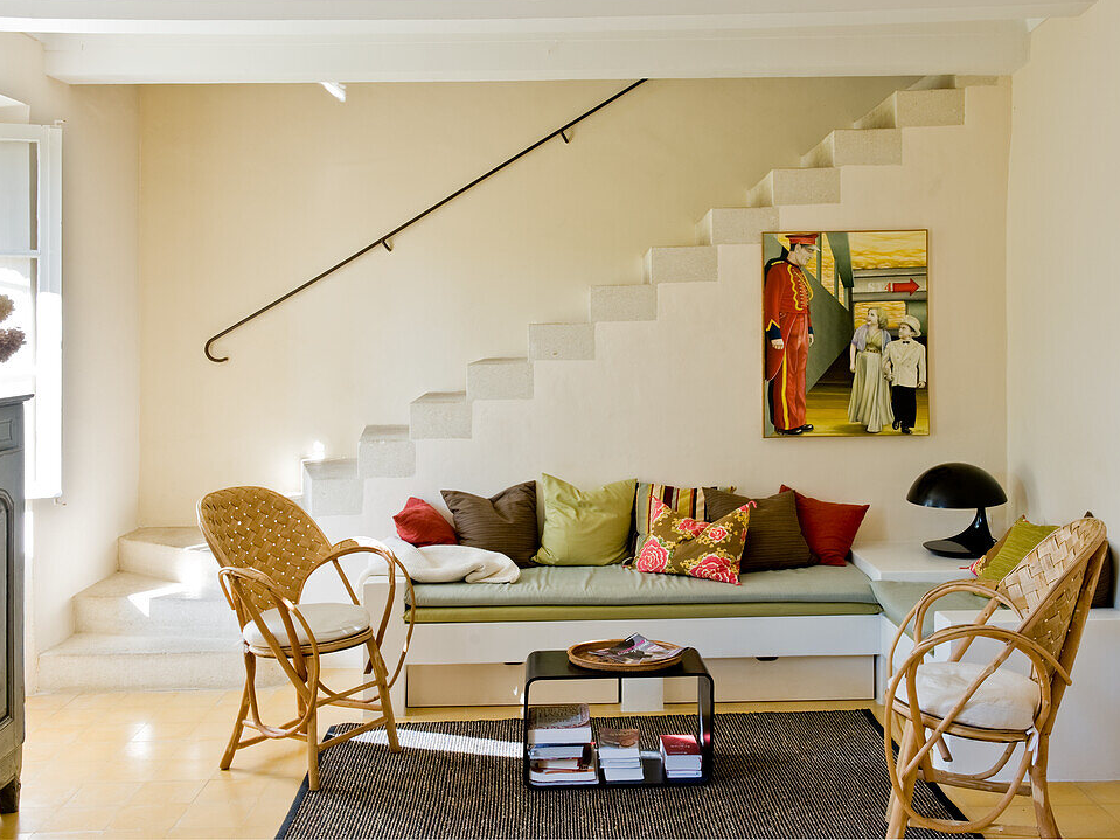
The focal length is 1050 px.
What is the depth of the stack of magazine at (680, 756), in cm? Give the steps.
Opposite edges: (680, 734), (680, 778)
True span ≈ 15.8 cm
Span in pixels = 778 − 734 = 44 px
Depth = focal length × true span ÷ span in pixels = 1050 × 15.8 ÷ 44 = 377.0 cm
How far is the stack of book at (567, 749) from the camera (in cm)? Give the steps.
Opposite edges: (563, 705), (563, 785)
True span ≈ 28.6 cm
Span in pixels = 785 − 705 = 80 px
Depth = focal length × true span ÷ span in pixels = 1050 × 28.6 ÷ 80 = 375.4 cm
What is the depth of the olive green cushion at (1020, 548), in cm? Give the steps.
Opposite edges: (977, 579), (1039, 524)
True span ≈ 34.1 cm
Span in pixels = √((1039 − 977)² + (579 − 524)²) = 83 px
Depth = focal length × true span ÷ span in pixels = 1050 × 34.1 ÷ 83 = 431.4 cm
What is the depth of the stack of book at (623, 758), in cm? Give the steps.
Opposite edges: (620, 728), (620, 782)
True span ≈ 19.1 cm
Span in pixels = 782 − 728 = 54 px
Depth = focal length × true span ÷ span in pixels = 1050 × 19.1 ÷ 54 = 371.4 cm
